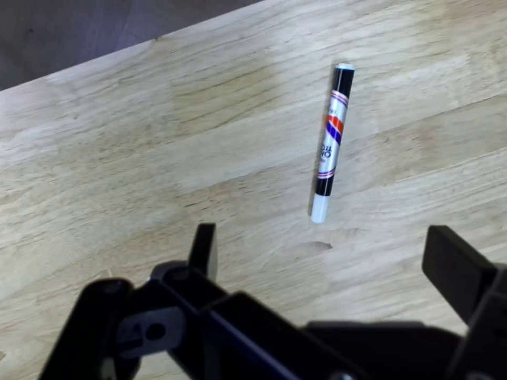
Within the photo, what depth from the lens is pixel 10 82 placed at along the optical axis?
3.266ft

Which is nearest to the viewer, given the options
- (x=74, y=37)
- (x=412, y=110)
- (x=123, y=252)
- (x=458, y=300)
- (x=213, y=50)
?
(x=458, y=300)

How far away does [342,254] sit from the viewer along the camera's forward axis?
15.79 inches

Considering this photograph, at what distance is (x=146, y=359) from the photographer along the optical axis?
0.431 metres

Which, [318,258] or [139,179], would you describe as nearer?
[139,179]

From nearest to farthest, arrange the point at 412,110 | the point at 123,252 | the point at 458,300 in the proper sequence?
the point at 458,300
the point at 412,110
the point at 123,252

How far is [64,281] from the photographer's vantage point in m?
0.396

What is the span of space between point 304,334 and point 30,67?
3.706ft

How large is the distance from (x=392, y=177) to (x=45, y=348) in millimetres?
408

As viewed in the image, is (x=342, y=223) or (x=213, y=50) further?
(x=342, y=223)

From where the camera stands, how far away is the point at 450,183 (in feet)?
1.249

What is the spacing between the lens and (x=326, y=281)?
1.345ft

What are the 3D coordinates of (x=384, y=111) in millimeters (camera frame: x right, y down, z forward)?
(120, -72, 356)

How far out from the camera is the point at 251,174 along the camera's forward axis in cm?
36.9

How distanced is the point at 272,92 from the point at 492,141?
21.5 cm

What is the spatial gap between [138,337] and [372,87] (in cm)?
30.6

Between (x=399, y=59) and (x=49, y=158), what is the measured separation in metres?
0.328

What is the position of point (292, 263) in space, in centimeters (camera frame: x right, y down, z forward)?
(4.0, 7.6, 40.2)

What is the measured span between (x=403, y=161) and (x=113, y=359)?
0.341m

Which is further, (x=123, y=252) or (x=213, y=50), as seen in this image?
(x=123, y=252)

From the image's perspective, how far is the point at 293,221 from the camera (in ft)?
1.268

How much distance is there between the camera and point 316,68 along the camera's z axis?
341 millimetres

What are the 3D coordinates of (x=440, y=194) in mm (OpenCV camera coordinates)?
(185, 4, 384)
